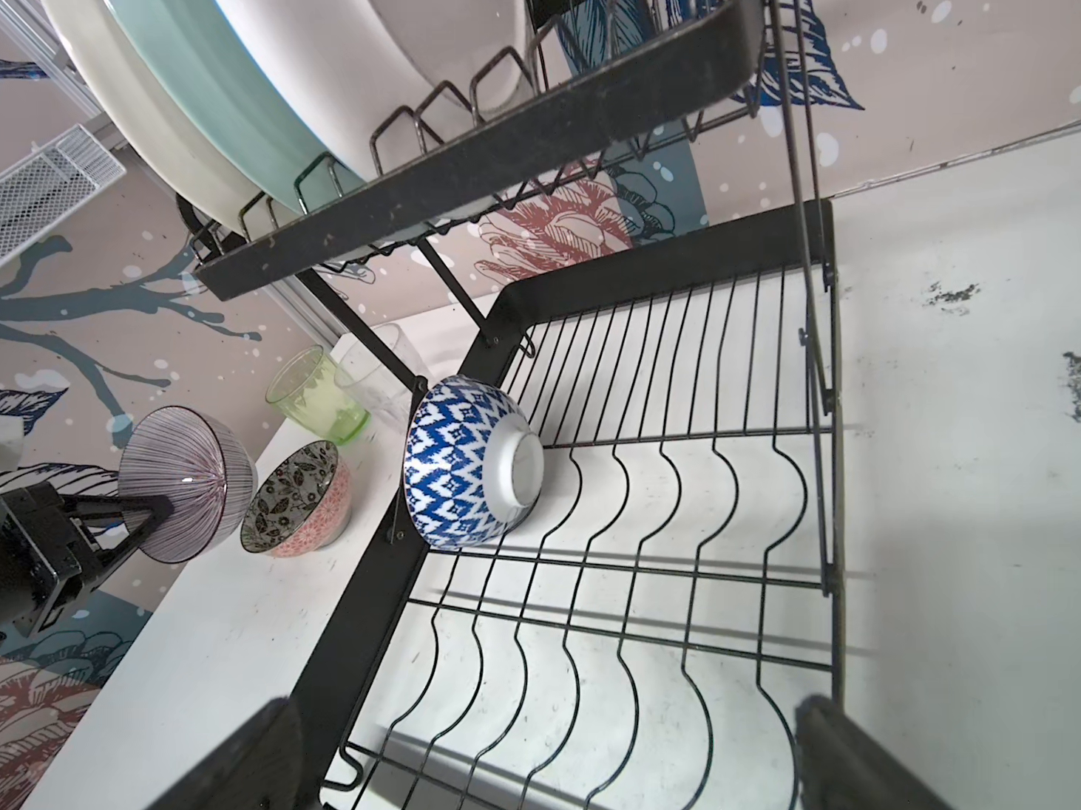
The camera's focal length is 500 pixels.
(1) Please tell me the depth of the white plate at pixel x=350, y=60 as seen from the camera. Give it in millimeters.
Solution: Close to 164 mm.
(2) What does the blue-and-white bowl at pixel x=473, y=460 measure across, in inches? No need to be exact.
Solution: Close to 4 in.
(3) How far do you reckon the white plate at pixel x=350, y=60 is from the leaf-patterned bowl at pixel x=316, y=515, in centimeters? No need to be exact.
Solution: approx 36 cm
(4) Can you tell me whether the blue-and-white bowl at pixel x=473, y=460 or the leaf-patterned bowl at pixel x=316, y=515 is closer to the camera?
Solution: The blue-and-white bowl is in front.
